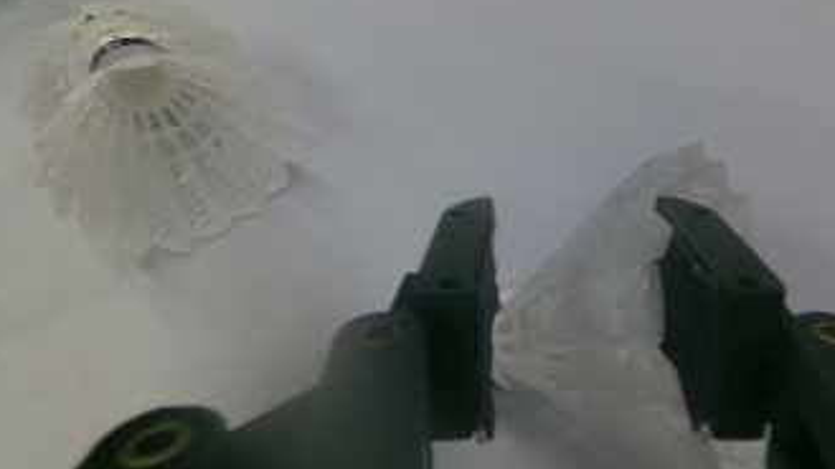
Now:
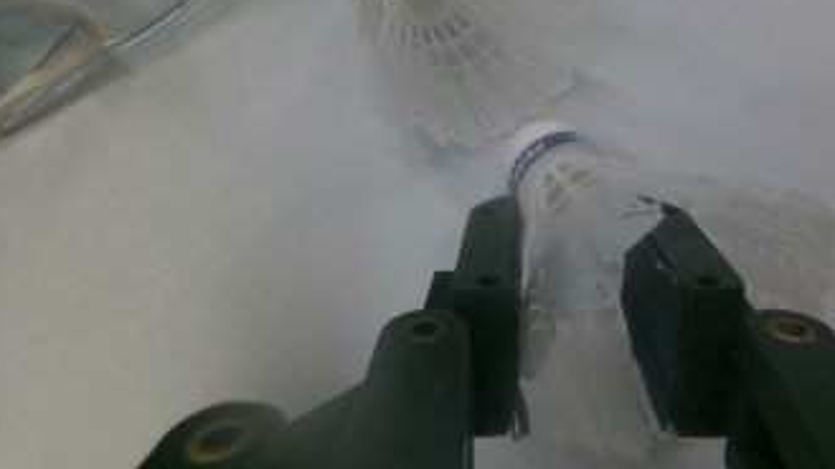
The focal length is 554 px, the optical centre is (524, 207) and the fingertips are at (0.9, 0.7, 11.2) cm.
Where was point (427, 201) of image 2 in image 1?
[134, 309]
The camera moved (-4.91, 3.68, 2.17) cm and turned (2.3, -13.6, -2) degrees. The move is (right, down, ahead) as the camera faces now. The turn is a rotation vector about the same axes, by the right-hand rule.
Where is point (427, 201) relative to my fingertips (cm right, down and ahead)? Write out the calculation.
Match in image 1: (134, 309)
Lens distortion: small
Corrected for the turn = (134, 309) rotated by (-2.3, 13.6, 2) degrees = (300, 308)
Shift in x = 300 - 427 = -127 px
Pixels from centre = 300 - 524 = -224 px
Depth = (focal length · move right - pixels from centre · move ahead) / shift = (554 · (-4.91) - (-224) · 2.17) / (-127) = (-2720.14 - (-486.08)) / (-127) = -2234.06 / (-127) = 17.6 cm
Right of the camera = (x - centre x) · depth / focal length = (427 - 524) · 17.6 / 554 = -3.1 cm
Down from the camera = (y - centre y) · depth / focal length = (201 - 207) · 17.6 / 554 = -0.2 cm
Offset = (right, down, depth) - fingertips = (-3.1, -0.2, 17.6) - (0.9, 0.7, 11.2) = (-4.0, -0.9, 6.4) cm
Between the fingers? no
